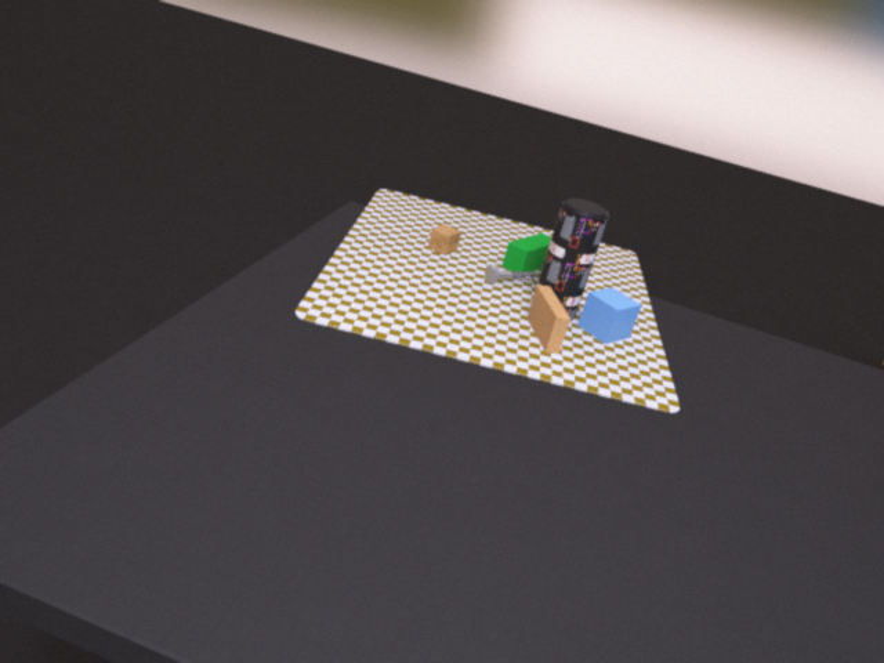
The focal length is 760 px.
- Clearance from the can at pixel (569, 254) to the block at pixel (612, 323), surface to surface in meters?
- Approx. 0.007 meters.
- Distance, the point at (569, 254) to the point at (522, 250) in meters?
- Approx. 0.133 meters.
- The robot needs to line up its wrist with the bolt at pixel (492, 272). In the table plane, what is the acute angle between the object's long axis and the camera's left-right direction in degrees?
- Approx. 19°.
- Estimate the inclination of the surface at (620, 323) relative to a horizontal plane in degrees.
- Approx. 89°.
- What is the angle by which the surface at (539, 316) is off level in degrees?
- Approx. 90°.
